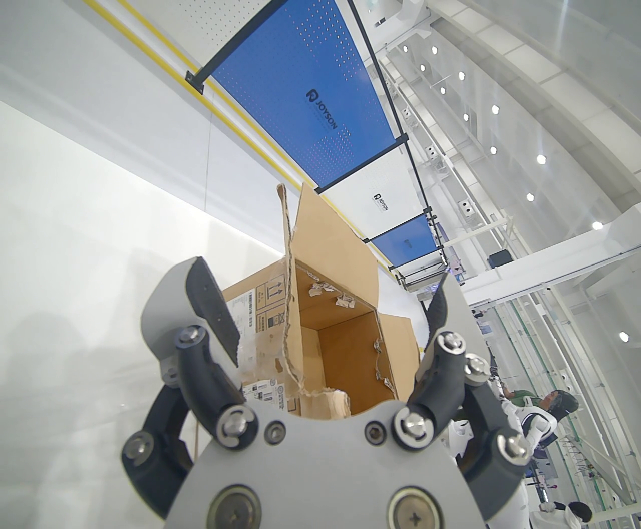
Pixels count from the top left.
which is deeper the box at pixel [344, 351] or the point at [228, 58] the point at [228, 58]
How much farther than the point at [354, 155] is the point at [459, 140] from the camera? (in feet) ~13.4 feet
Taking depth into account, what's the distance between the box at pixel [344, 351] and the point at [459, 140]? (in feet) ~25.7 feet
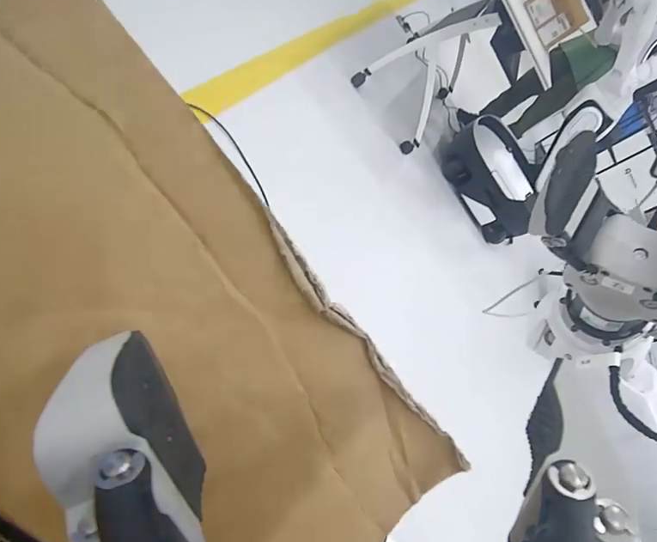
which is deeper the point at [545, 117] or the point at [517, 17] the point at [545, 117]
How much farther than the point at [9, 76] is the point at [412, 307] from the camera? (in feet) ~5.4 feet
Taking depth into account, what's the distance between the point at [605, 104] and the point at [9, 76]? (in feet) ~8.4 feet
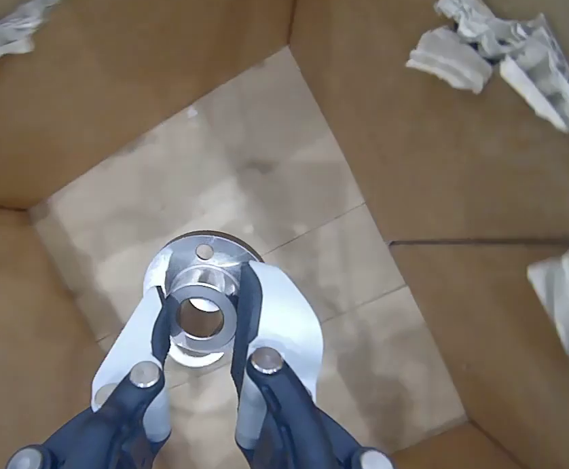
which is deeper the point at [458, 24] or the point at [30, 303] the point at [30, 303]
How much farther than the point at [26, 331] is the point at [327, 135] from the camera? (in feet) ~0.2 feet
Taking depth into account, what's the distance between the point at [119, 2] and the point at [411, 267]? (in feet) ~0.6 feet
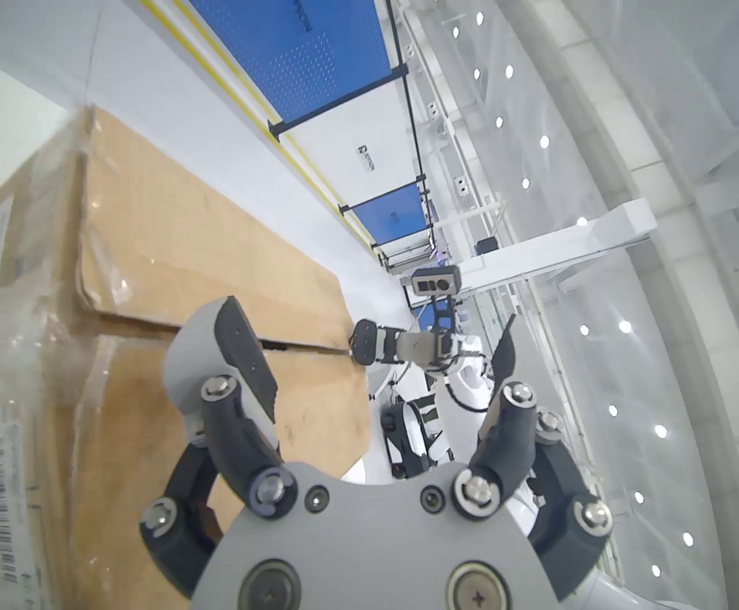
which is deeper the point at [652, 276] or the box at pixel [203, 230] the point at [652, 276]
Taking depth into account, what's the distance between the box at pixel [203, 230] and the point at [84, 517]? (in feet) ~0.5 feet
